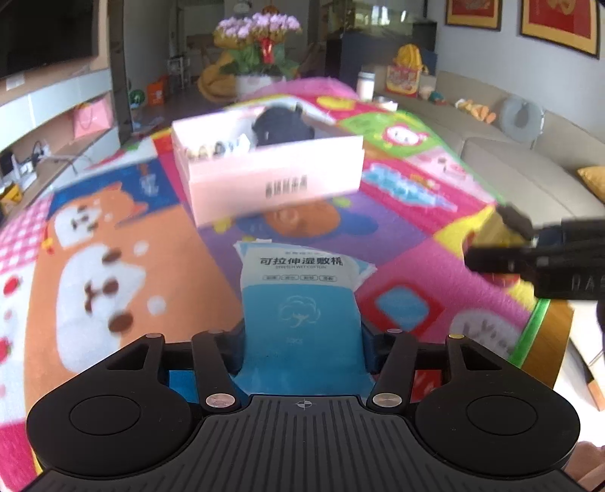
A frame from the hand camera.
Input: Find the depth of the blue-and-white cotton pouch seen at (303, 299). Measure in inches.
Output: Estimated at 5 inches.
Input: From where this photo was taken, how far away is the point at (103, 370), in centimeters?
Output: About 6 centimeters from the camera.
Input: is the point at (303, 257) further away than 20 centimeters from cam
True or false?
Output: false
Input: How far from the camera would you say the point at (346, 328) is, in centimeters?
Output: 11 centimeters or so.
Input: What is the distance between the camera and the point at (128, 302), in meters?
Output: About 0.18 meters from the camera.
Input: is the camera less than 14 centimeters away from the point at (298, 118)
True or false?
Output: false
